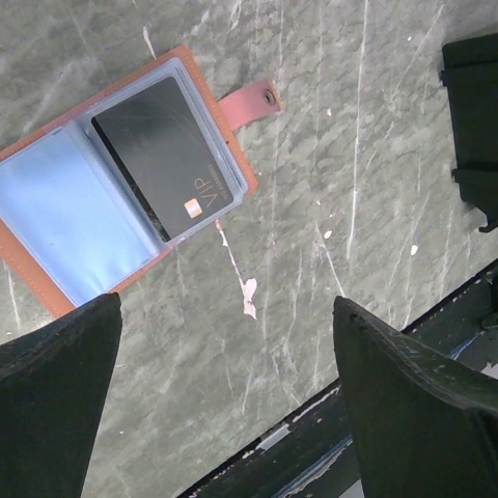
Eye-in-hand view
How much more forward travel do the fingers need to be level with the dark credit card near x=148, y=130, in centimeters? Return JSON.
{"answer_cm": 13.7}

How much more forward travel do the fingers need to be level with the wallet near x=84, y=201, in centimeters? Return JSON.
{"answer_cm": 10.2}

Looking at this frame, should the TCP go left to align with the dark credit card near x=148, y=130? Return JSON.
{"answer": true}

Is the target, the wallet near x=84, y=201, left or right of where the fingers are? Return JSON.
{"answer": "left"}

